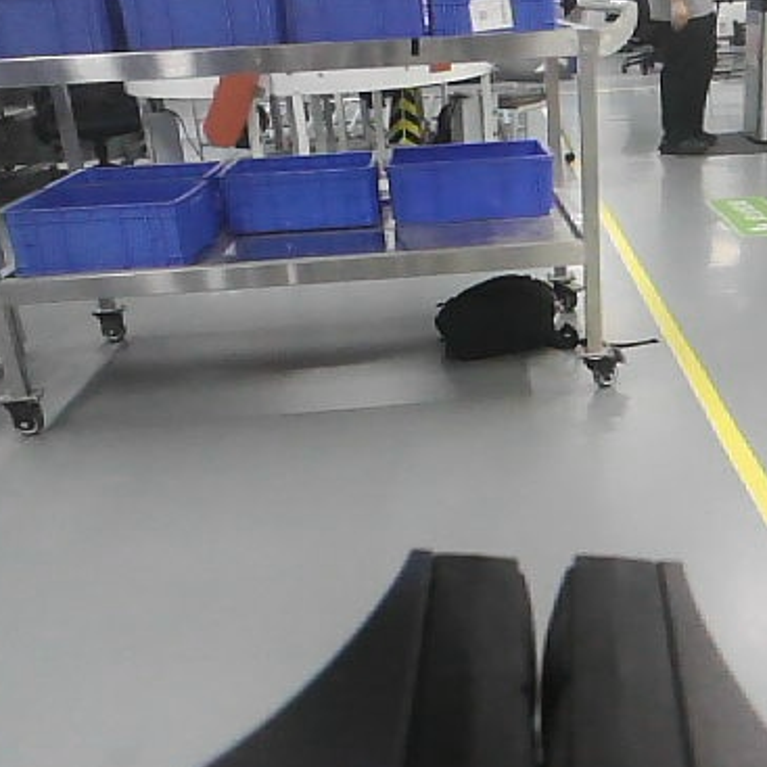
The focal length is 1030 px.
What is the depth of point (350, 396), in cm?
261.3
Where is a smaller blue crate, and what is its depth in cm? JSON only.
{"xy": [442, 184], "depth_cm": 275.1}
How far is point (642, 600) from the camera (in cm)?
10.1
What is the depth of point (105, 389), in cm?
274.7
